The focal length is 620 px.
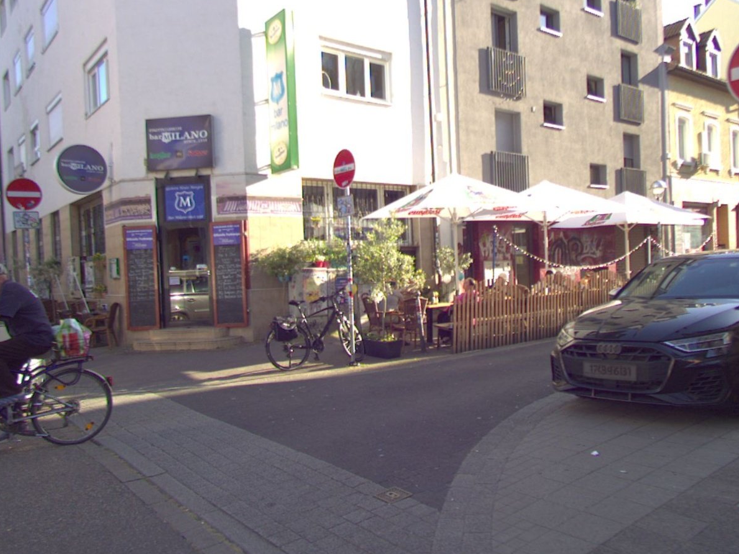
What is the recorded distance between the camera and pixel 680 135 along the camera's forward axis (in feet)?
78.7

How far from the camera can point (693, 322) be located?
16.0 ft

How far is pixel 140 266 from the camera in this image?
495 inches

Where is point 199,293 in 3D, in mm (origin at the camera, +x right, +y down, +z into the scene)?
(-3870, 363, 14265)

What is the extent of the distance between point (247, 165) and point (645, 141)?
51.2 ft

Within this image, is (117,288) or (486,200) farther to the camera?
(117,288)

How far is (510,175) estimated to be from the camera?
1734cm

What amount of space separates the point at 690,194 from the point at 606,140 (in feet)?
18.9

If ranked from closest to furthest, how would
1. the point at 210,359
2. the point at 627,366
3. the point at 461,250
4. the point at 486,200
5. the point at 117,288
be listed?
1. the point at 627,366
2. the point at 210,359
3. the point at 486,200
4. the point at 117,288
5. the point at 461,250

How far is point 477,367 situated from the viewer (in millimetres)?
8309

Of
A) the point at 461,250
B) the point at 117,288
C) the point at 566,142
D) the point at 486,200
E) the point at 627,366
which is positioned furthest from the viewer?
the point at 566,142

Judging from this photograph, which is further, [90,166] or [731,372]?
[90,166]

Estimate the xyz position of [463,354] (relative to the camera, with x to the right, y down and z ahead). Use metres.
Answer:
(1.52, 1.21, 9.97)

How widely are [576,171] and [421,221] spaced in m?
6.87

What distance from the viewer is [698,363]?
4.80m

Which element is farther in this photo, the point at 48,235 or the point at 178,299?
the point at 48,235

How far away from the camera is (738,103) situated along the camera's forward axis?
4529mm

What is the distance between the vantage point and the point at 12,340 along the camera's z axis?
5.49 meters

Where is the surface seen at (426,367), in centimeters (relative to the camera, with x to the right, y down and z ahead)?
(79, 123, 856)

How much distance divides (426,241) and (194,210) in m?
5.59

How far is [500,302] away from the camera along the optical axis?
35.9 feet

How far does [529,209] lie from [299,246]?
4.82 metres

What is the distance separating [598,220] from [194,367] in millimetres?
11067
